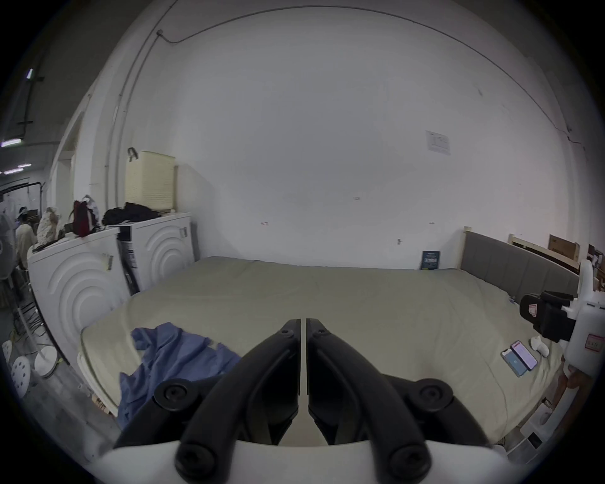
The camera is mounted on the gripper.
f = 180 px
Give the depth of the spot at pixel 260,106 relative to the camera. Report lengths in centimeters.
Around 111.2 cm.
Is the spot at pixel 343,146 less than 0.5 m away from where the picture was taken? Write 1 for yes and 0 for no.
0
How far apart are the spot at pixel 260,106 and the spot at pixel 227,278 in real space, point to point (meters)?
Around 1.279 m.
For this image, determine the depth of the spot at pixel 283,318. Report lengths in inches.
Around 25.2 in.
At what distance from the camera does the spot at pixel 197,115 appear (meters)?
Around 1.195 m.
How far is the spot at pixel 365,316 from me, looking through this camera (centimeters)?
Around 64.8 cm.
